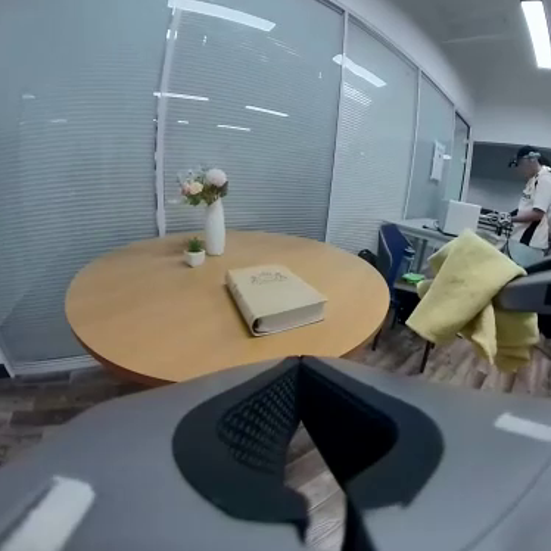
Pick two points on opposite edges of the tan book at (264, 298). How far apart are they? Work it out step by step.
Actual span ~ 15.9 cm
Opposite edges: (238, 304), (313, 288)
Span in pixels = sqrt((313 - 238)**2 + (304 - 288)**2) = 77 px
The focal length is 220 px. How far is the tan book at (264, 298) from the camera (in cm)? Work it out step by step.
Depth = focal length * actual span / span in pixels = 220 * 15.9 / 77 = 45.4 cm
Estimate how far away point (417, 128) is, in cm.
198.3
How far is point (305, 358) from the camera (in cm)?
10.2
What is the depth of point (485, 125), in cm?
284.2
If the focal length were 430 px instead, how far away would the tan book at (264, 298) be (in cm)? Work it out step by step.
Depth = focal length * actual span / span in pixels = 430 * 15.9 / 77 = 88.8 cm
